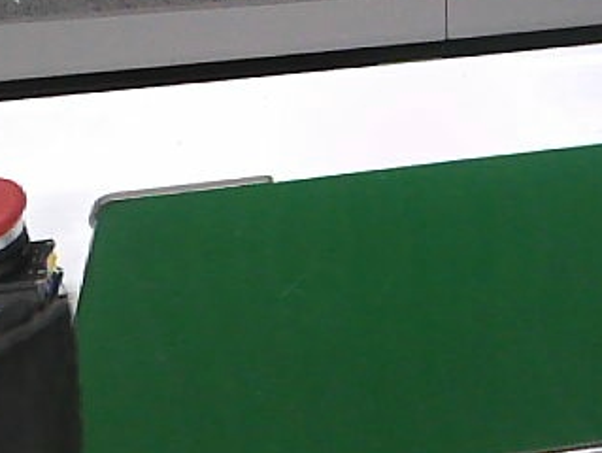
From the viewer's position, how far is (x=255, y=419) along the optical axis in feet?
1.074

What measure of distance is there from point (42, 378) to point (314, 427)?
0.234 m

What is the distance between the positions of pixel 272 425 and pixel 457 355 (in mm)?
69

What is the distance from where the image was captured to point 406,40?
59.6 cm

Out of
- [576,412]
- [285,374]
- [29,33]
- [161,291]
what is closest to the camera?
[576,412]

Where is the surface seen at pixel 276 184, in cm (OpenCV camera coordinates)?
(-1.1, -1.9, 41.4)

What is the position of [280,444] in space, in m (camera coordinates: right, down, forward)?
(-0.006, 0.072, 0.318)

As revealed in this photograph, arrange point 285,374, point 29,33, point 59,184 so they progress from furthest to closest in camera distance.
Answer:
1. point 29,33
2. point 59,184
3. point 285,374

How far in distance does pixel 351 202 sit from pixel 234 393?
0.104 m

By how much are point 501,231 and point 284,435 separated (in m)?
0.123

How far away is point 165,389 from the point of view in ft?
1.124

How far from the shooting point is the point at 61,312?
0.327 feet

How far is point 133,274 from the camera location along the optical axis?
0.386 metres

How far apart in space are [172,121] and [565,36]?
0.856 feet

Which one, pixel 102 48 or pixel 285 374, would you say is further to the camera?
pixel 102 48

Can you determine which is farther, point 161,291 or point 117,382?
point 161,291

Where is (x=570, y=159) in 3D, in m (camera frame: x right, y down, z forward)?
(0.120, -0.029, 0.403)

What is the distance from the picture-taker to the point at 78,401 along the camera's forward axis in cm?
10.4

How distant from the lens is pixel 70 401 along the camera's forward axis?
0.334ft

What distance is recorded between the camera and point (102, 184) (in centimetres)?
54.1

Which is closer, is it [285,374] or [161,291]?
[285,374]

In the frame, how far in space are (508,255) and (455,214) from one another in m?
0.032

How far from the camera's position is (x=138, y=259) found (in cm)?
39.2
